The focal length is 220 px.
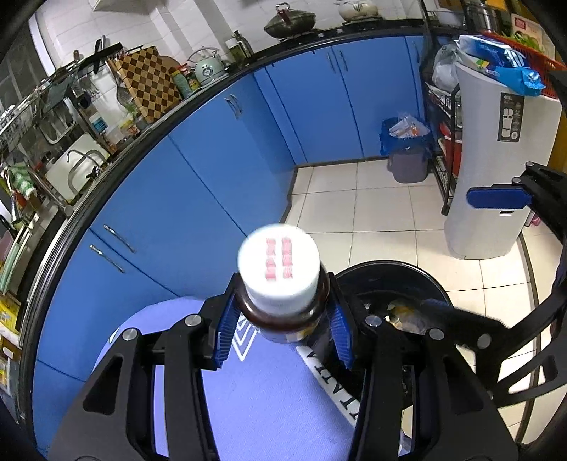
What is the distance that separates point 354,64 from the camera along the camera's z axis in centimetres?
80.3

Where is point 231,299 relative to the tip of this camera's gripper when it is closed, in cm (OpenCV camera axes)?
(-2.3, -0.3, -3.7)

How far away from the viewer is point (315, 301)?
87 mm

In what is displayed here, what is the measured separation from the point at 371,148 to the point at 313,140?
0.36m

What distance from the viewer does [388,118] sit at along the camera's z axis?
97.9 centimetres

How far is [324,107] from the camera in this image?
1.06 metres

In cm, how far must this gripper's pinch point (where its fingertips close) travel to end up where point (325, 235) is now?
94.0

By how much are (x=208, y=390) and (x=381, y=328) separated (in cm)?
23.6

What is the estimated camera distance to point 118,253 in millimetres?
435

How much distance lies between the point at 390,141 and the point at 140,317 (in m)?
1.15

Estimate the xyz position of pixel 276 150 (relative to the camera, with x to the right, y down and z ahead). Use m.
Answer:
(-0.036, -0.447, 1.204)

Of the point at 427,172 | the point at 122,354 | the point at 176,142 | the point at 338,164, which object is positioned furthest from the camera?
the point at 338,164

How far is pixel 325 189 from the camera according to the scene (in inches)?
49.51

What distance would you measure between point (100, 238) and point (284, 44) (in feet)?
4.58

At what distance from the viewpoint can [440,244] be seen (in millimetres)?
756

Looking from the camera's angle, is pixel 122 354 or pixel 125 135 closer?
pixel 122 354

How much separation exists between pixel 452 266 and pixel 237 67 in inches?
66.36

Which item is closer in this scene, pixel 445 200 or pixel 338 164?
pixel 445 200

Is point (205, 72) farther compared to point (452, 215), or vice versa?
point (205, 72)

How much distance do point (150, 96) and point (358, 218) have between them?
1.24 metres

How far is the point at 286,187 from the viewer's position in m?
1.29

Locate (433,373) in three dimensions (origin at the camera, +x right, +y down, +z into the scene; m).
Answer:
(0.048, 0.046, 0.045)

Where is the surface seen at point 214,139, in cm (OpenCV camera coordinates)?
(-25.7, -33.3, 74.3)

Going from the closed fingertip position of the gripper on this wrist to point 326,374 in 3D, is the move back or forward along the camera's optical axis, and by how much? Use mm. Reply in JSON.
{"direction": "forward", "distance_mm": 42}

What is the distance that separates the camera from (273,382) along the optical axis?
0.603ft

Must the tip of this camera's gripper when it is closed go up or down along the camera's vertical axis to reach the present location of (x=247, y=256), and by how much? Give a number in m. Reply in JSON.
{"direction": "up", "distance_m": 0.025}

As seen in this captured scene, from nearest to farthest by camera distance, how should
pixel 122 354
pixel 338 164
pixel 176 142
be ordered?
pixel 122 354, pixel 176 142, pixel 338 164
